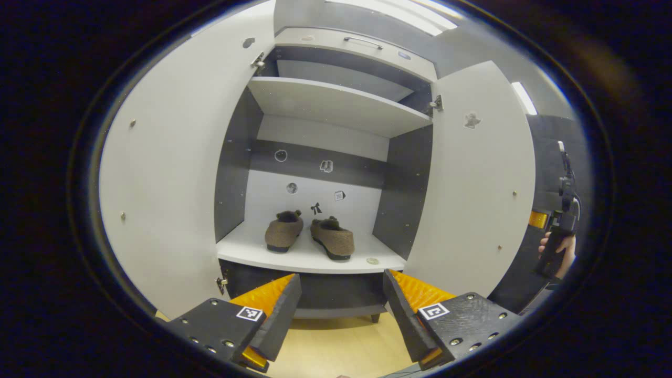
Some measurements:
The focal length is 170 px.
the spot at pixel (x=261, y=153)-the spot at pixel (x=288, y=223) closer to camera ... The spot at pixel (x=288, y=223).
